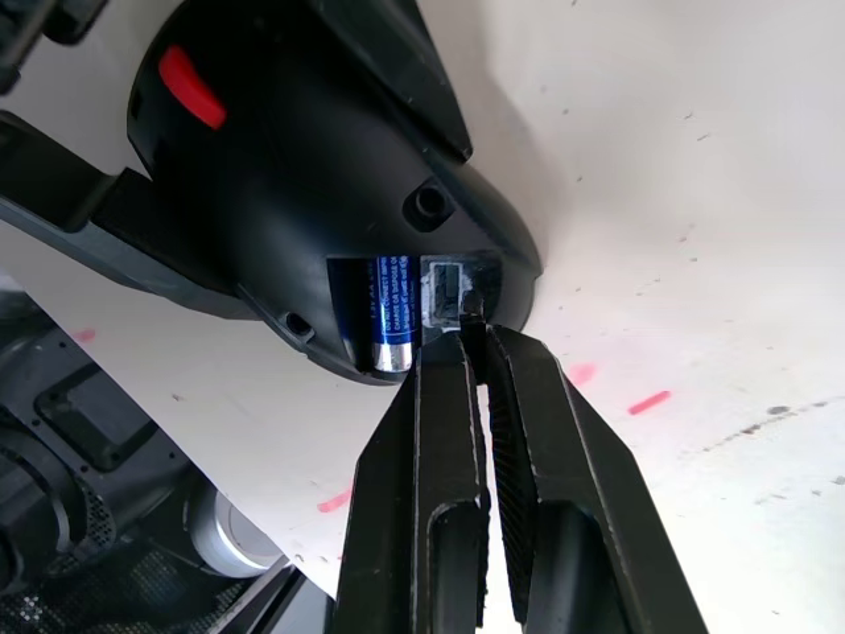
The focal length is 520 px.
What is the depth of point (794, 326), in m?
0.13
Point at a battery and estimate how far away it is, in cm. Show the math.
Pixel: (394, 274)
Edge pixels: (370, 314), (416, 314)
Size in the image = 416 − 370 = 46 px
Real size ≈ 1.1 cm
Distance from the camera = focal length × real size / size in the image = 520 × 1.1 / 46 = 12.4 cm
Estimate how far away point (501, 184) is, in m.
0.13
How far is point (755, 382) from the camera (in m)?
0.14
